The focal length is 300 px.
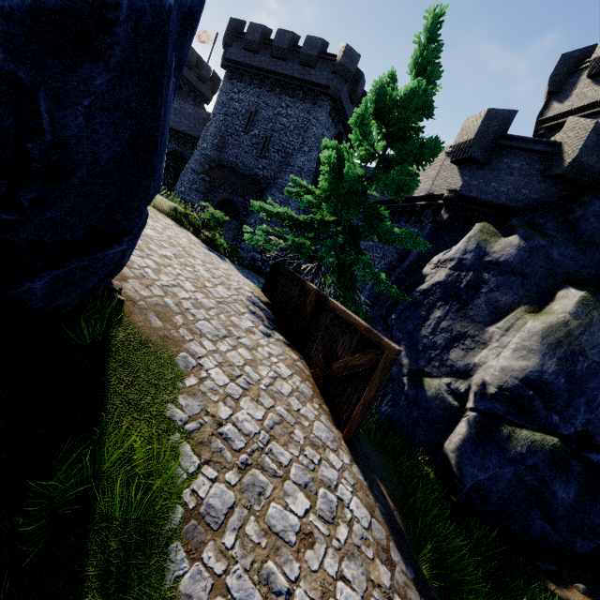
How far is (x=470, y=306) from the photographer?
9.59m

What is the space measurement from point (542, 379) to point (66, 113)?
9898mm

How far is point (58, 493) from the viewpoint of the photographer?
9.11 ft

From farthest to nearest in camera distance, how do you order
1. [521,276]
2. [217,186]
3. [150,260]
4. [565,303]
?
1. [217,186]
2. [521,276]
3. [565,303]
4. [150,260]

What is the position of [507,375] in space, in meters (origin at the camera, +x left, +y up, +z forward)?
(-5.45, -1.98, 7.87)

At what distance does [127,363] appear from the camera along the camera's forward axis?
13.0 ft

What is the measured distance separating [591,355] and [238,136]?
2628 cm

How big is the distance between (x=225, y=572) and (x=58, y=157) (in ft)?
12.5

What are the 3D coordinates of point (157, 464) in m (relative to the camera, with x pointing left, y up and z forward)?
(1.51, -1.75, 3.18)

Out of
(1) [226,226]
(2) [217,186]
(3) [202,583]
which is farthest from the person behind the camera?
(1) [226,226]

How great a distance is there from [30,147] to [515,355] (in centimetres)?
1001

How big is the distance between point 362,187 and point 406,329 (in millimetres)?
5186

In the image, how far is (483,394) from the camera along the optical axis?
795 cm

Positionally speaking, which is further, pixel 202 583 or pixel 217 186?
pixel 217 186

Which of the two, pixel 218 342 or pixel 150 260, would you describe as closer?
pixel 218 342

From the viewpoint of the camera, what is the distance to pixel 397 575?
3.81 meters

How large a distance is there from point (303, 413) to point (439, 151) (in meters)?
8.60

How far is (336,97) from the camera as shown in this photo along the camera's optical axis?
22.2 m

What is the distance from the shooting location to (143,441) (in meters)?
3.42

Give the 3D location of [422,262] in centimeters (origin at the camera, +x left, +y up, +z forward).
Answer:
(-525, 159, 1288)

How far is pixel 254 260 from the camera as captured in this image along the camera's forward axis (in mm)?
23797

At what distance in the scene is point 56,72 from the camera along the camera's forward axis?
170 centimetres

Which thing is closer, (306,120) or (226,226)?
(306,120)
